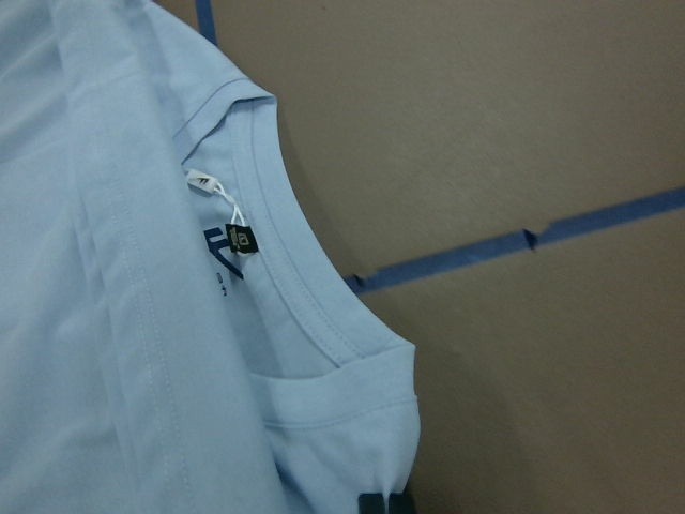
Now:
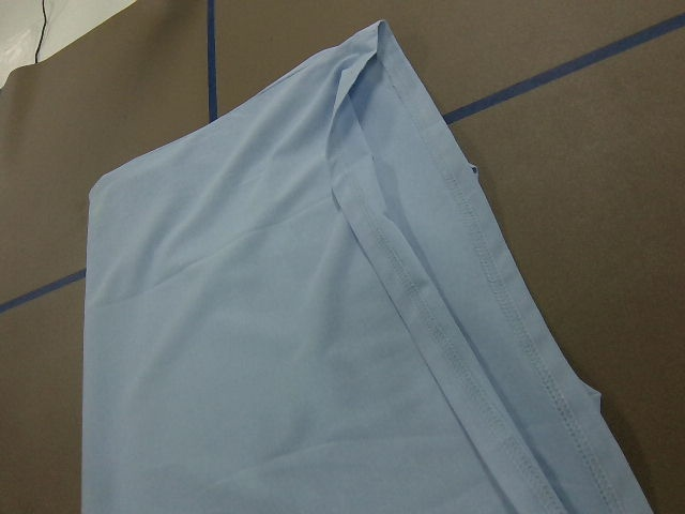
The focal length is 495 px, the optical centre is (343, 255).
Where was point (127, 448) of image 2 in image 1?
out of view
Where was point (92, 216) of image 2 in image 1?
out of view
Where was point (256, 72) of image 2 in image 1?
[278, 34]
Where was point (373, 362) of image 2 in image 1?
out of view
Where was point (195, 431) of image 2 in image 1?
out of view
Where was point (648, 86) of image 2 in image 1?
out of view
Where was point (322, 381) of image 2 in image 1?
out of view
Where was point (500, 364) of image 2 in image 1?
out of view
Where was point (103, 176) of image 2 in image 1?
out of view
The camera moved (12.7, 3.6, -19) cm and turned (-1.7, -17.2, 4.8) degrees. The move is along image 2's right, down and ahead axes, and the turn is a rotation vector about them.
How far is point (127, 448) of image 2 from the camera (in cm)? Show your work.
In image 1: out of view, so can't triangulate
Estimated depth ~ 37.3 cm
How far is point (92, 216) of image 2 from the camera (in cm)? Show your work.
In image 1: out of view, so can't triangulate
Estimated depth ~ 50.9 cm
